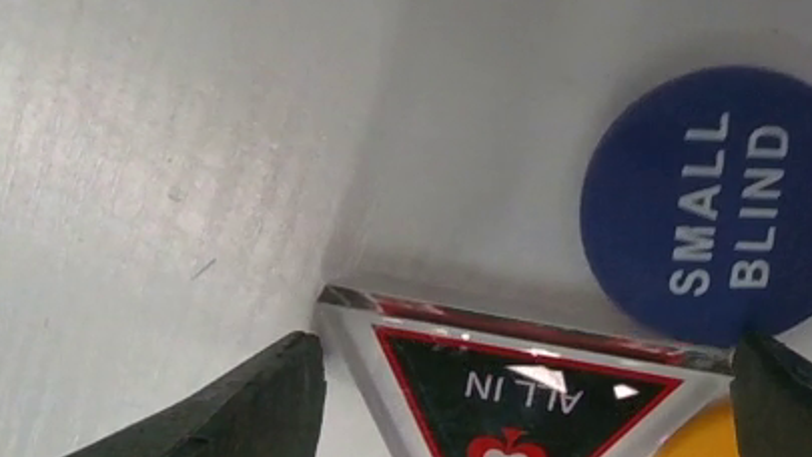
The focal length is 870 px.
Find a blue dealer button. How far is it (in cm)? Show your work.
Position in the image: (732, 175)
Endpoints: (729, 67), (729, 343)
Size in the image = 343 - 67 = 276 px
Actual size ≈ 4.7 cm
Depth = focal length * actual size / size in the image = 870 * 4.7 / 276 = 14.8 cm
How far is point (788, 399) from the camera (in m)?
0.117
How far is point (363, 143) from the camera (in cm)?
13.8
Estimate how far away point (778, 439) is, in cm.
12.1
